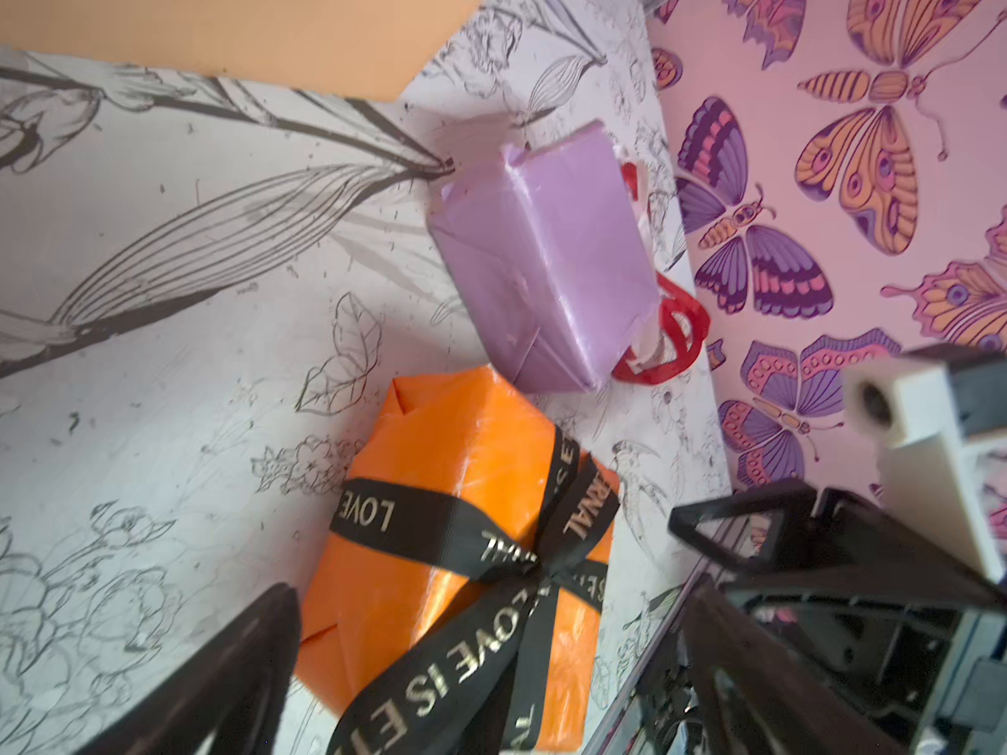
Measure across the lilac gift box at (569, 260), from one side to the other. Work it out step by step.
Actual size ≈ 14.1 cm
Opposite edges: (461, 296), (640, 238)
Size in pixels = √((640 - 461)² + (296 - 238)²) = 188 px
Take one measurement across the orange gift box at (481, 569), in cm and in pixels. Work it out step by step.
Actual size ≈ 14.4 cm
Opposite edges: (325, 547), (604, 587)
Size in pixels = √((604 - 325)² + (587 - 547)²) = 282 px
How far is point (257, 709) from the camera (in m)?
0.073
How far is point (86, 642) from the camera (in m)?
0.147
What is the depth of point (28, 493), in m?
0.142
